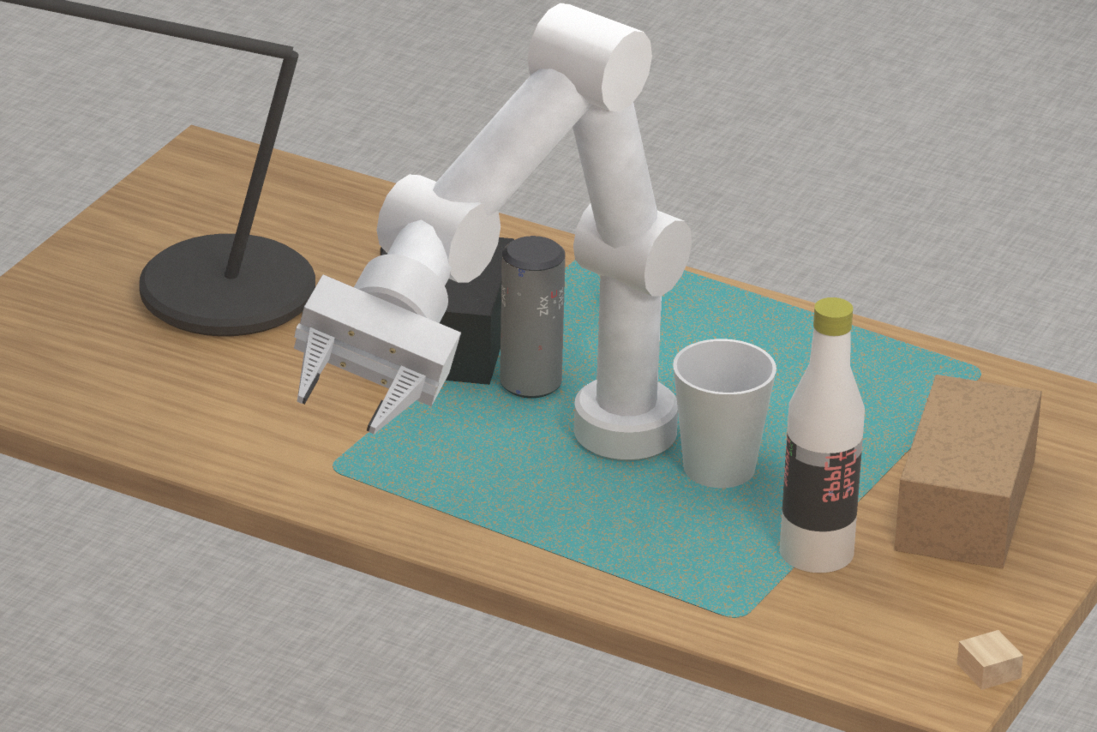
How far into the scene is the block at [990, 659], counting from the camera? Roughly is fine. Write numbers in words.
Three hundred eight centimetres.
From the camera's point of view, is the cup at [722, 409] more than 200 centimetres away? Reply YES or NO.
YES.
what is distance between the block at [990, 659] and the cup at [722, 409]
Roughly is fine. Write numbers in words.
Thirty-two centimetres.
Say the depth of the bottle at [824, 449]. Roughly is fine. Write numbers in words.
Three hundred fifteen centimetres.
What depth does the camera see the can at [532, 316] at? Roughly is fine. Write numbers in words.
Three hundred thirty-seven centimetres.
